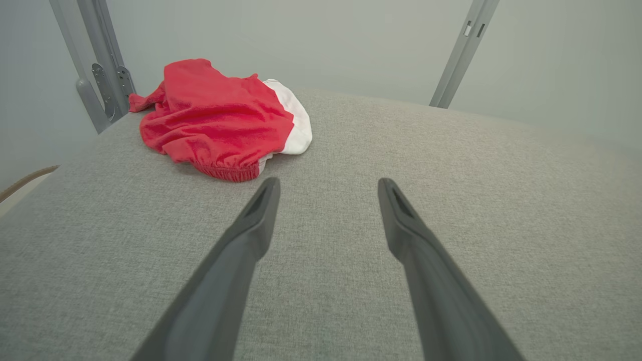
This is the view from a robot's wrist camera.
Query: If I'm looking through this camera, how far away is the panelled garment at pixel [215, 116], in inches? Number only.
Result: 10.3
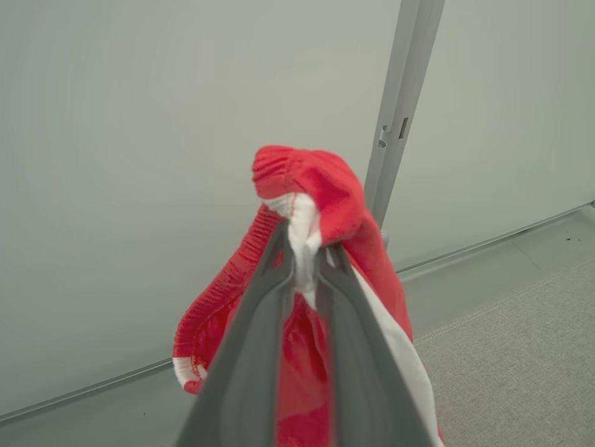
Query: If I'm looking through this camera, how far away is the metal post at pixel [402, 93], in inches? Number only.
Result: 15.2
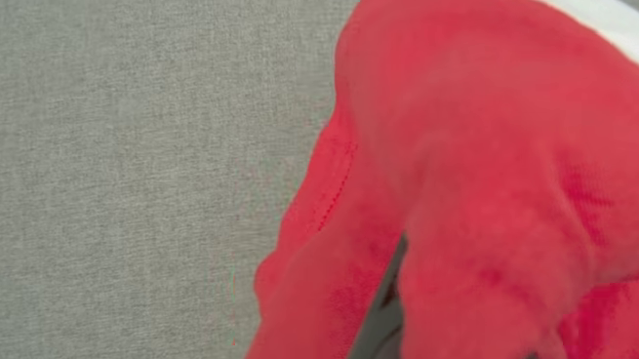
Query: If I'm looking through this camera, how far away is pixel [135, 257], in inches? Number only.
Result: 10.1
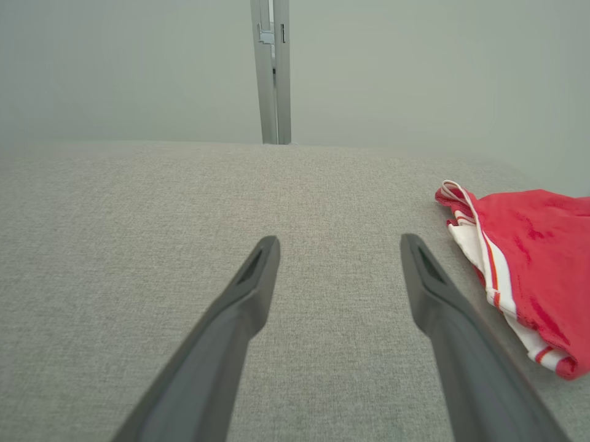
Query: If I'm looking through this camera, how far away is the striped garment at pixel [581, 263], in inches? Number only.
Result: 7.9
